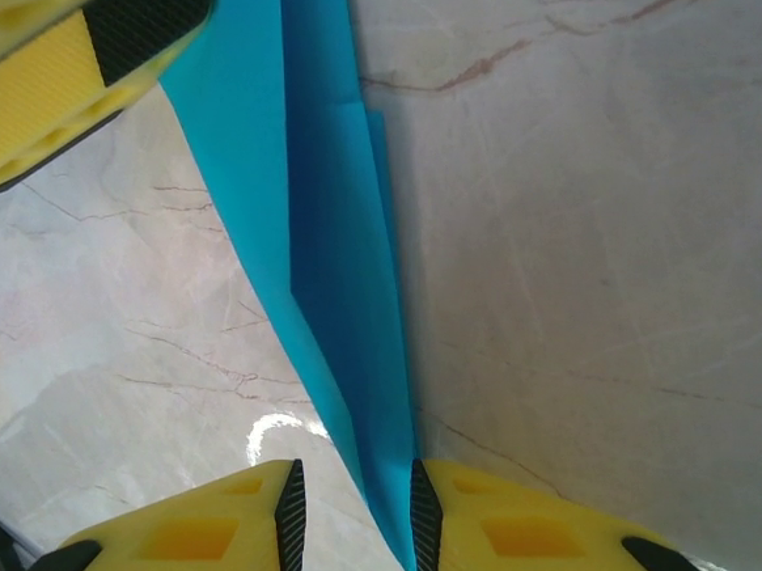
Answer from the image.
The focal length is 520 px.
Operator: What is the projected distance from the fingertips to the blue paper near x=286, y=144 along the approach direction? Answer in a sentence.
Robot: The gripper's remaining advance to be level with the blue paper near x=286, y=144 is 0.017 metres.
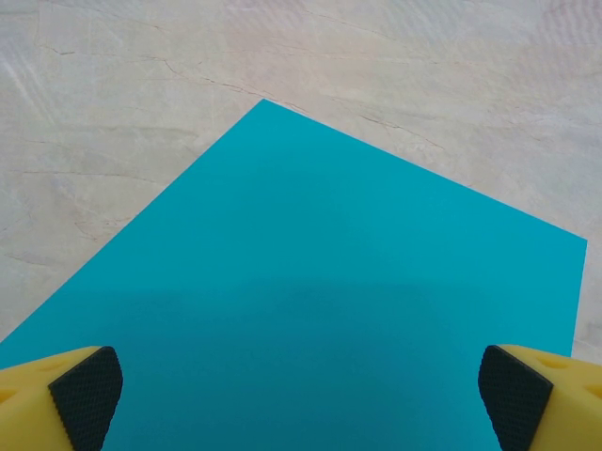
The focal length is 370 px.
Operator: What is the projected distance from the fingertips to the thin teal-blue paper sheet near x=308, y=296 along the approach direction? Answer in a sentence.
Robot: The gripper's remaining advance to be level with the thin teal-blue paper sheet near x=308, y=296 is 0.057 metres.
